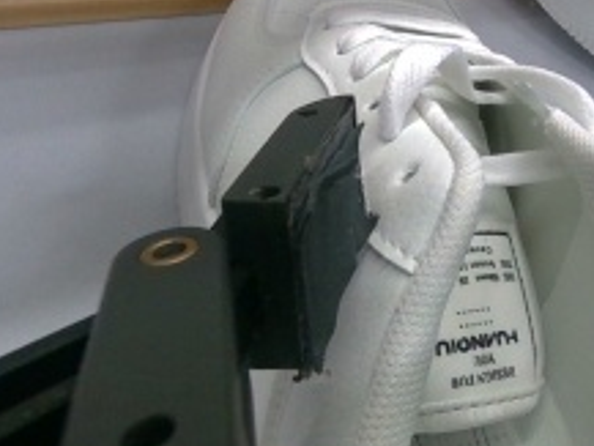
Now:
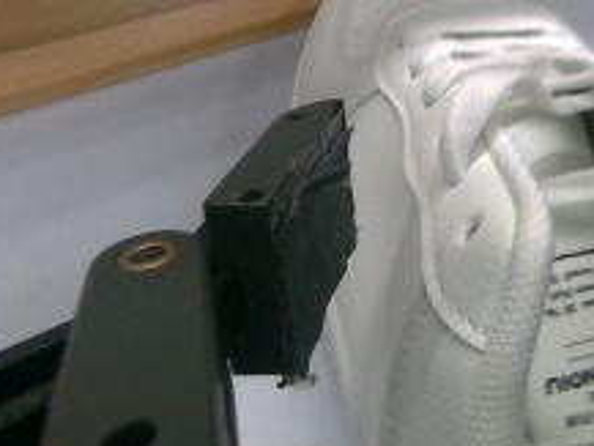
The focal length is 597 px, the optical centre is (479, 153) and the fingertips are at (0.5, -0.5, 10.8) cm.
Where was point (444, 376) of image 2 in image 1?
[369, 298]
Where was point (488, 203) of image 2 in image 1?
[426, 154]
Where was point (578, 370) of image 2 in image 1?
[467, 336]
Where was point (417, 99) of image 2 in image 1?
[344, 73]
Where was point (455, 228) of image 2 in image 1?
[392, 173]
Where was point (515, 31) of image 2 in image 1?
[437, 32]
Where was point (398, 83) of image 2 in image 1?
[324, 58]
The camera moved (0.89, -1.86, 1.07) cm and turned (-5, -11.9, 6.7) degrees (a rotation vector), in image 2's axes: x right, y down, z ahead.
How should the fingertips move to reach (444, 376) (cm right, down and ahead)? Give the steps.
Same point in image 1: (369, 298)
Lens distortion: small
Without the rotation = (369, 298) rotated by (5, 11.9, -6.7) degrees = (509, 246)
Disparity in y = 246 - 376 = -130 px
Pixels from centre = 246 - 153 = 93 px
Depth = (focal length × move down - pixels from centre × move ahead) / disparity = (597 × (-1.86) - 93 × 1.07) / (-130) = (-1110.42 - 99.51) / (-130) = -1209.93 / (-130) = 9.3 cm
Right of the camera = (x - centre x) × depth / focal length = (444 - 479) × 9.3 / 597 = -0.5 cm
Down from the camera = (y - centre y) × depth / focal length = (376 - 153) × 9.3 / 597 = 3.5 cm
Offset = (right, down, depth) - fingertips = (-0.5, 3.5, 9.3) - (0.5, -0.5, 10.8) = (-1.0, 4.0, -1.5) cm
Between the fingers? no
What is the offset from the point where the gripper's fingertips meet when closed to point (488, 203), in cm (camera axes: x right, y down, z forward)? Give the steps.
Same point in image 1: (426, 154)
Lens distortion: small
Without the rotation = (426, 154) rotated by (5, 11.9, -6.7) degrees = (548, 101)
Disparity in y = 101 - 203 = -102 px
Pixels from centre = 101 - 153 = -52 px
Depth = (focal length × move down - pixels from centre × move ahead) / disparity = (597 × (-1.86) - (-52) × 1.07) / (-102) = (-1110.42 - (-55.64)) / (-102) = -1054.78 / (-102) = 10.3 cm
Right of the camera = (x - centre x) × depth / focal length = (488 - 479) × 10.3 / 597 = 0.2 cm
Down from the camera = (y - centre y) × depth / focal length = (203 - 153) × 10.3 / 597 = 0.9 cm
Offset = (right, down, depth) - fingertips = (0.2, 0.9, 10.3) - (0.5, -0.5, 10.8) = (-0.3, 1.4, -0.5) cm
Between the fingers? maybe
